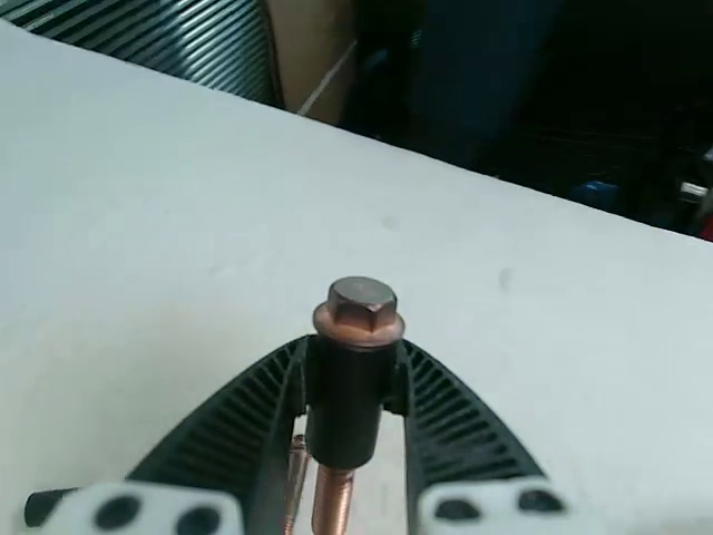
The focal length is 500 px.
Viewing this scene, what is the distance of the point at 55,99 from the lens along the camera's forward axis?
52.2 cm

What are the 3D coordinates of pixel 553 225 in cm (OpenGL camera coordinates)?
(16.8, 3.8, -45.2)

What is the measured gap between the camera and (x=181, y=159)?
474mm

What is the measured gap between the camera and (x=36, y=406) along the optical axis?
12.68 inches

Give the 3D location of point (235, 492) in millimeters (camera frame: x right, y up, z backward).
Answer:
(-20, -35, -79)

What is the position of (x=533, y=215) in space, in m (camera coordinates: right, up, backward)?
(0.152, 0.048, -0.457)

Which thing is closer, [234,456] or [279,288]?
[234,456]

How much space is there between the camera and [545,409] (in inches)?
13.49

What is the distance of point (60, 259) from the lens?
1.291ft

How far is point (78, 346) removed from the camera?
349 millimetres

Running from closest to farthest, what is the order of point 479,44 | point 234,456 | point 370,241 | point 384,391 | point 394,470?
1. point 234,456
2. point 384,391
3. point 394,470
4. point 370,241
5. point 479,44

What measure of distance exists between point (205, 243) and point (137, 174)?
0.109 m

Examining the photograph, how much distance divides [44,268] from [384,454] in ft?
0.963

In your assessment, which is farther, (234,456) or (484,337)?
(484,337)

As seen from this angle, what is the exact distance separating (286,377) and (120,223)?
0.366m

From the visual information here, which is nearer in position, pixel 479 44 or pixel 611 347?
pixel 611 347

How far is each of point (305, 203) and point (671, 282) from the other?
1.043 ft

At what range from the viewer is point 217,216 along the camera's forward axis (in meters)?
0.432

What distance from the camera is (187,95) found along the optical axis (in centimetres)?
53.9

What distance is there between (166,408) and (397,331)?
258 mm

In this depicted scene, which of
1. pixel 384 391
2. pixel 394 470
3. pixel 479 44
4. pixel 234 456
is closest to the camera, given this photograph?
pixel 234 456

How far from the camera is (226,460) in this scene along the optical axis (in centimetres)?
8.5

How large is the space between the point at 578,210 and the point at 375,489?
0.312 metres
